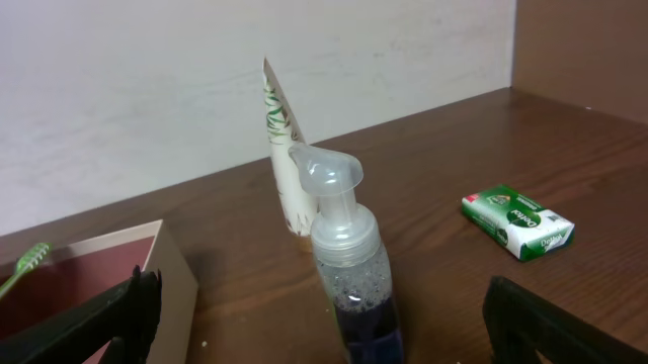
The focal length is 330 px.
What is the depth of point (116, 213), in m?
0.555
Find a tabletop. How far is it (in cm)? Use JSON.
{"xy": [457, 151], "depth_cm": 50.1}
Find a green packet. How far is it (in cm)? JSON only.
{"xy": [518, 224], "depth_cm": 30.2}
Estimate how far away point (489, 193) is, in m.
0.354
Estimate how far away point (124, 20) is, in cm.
47.8
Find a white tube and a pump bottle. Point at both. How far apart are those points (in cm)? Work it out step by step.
White tube: at (284, 161), depth ≈ 31.8 cm
Pump bottle: at (343, 254), depth ≈ 18.0 cm
Difference across the image ≈ 7.6 cm
Depth difference = 31.8 − 18.0 = 13.8 cm
Straight-line distance = √(difference across the image² + depth difference²) = √(7.6² + 13.8²) = 15.8 cm
